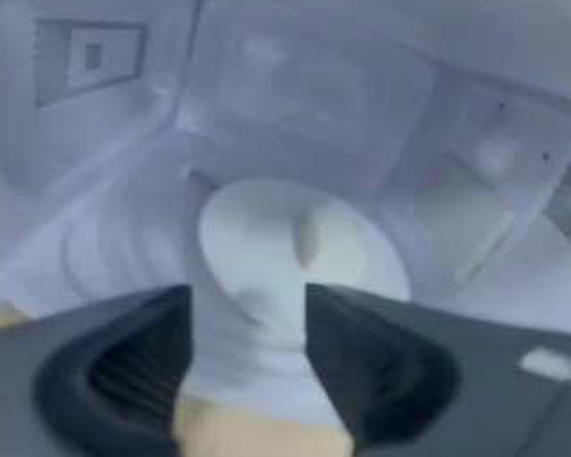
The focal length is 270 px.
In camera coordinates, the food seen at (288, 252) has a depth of 0.177 metres.
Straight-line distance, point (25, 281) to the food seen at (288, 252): 0.156 metres.
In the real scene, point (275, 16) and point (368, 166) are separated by 0.207 metres, point to point.
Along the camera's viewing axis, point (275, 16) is 0.221 metres out.
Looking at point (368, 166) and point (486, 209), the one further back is point (368, 166).
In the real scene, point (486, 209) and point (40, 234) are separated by 0.289 metres, point to point.
